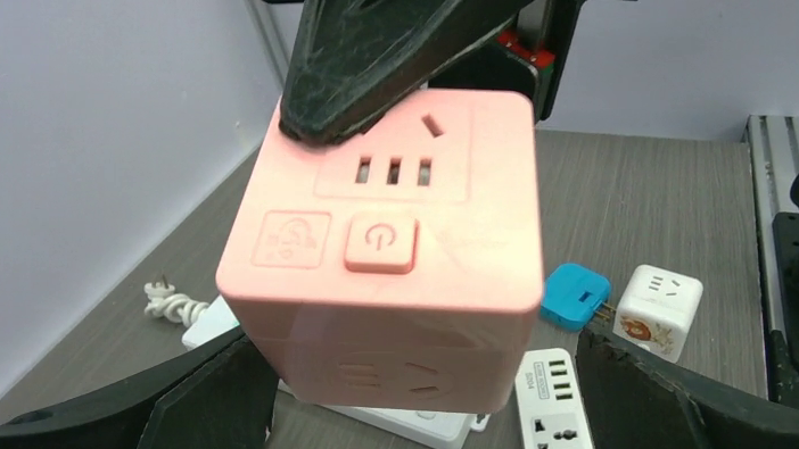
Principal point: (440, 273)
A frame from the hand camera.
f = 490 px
Output the position of the pink cube socket relative to the camera: x, y, z in cm, axes x right, y down, z forward.
Answer:
[-1.0, 0.1, 8.8]
xyz of the white square adapter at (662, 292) relative to the camera, in cm, axes x right, y down, z forward.
Answer:
[18.5, 1.6, 40.6]
